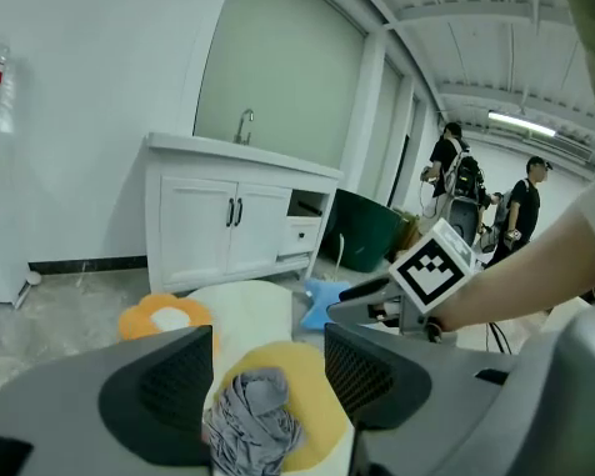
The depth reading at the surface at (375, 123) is 215.4 cm.
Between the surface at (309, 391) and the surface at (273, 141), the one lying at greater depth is the surface at (273, 141).
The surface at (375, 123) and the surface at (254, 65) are 176.2 cm apart.
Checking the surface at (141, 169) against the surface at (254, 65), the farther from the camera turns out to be the surface at (254, 65).
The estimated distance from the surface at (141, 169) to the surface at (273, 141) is 96.8 cm.
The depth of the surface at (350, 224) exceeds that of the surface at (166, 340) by 140.8 cm.
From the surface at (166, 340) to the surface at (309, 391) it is 51.5 cm.
